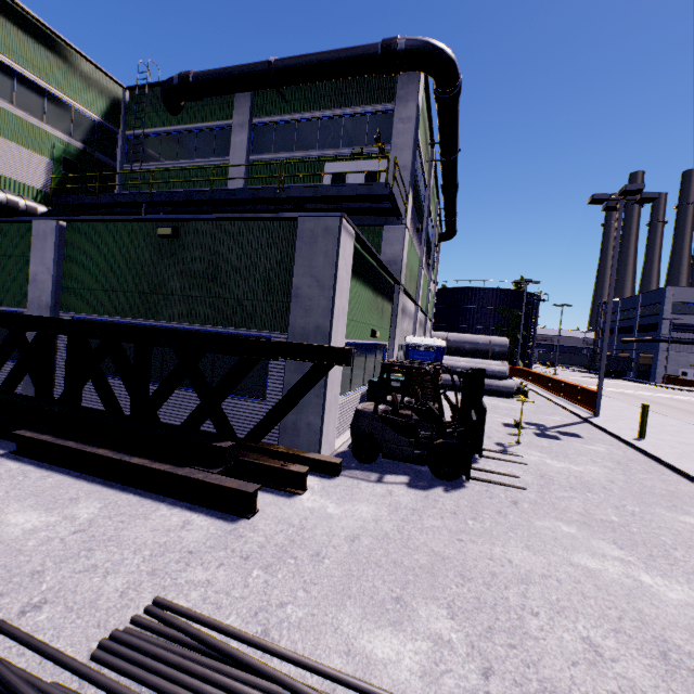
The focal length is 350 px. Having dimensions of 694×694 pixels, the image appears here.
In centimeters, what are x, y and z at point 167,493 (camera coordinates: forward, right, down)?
(530, -274, 224)

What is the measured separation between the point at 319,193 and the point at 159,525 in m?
11.1

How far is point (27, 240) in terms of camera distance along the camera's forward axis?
991 cm

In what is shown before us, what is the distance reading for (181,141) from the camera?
1827 centimetres

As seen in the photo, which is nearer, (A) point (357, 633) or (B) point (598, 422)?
(A) point (357, 633)

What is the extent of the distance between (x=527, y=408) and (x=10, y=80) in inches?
1068

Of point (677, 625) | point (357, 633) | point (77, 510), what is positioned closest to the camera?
point (357, 633)

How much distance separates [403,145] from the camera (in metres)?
14.5

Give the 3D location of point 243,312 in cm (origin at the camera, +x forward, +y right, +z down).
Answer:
(784, -234, -77)

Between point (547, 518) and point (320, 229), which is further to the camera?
point (320, 229)

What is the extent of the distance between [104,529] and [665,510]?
30.5 feet

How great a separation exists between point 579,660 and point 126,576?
442 centimetres

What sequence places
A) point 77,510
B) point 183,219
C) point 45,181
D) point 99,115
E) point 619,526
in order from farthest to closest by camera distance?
1. point 99,115
2. point 45,181
3. point 183,219
4. point 619,526
5. point 77,510

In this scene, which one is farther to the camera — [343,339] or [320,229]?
[343,339]

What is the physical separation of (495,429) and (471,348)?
15.3m

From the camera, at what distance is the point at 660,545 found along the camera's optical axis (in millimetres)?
5203

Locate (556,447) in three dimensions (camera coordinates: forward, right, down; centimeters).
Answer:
(1029, 622, 297)

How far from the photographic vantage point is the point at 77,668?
2.56 meters

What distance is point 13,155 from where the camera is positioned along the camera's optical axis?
1477cm

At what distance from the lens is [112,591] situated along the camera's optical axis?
339cm

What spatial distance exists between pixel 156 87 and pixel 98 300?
53.3 ft

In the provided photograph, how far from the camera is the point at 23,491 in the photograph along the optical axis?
5.06 metres

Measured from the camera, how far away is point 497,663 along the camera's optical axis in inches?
118
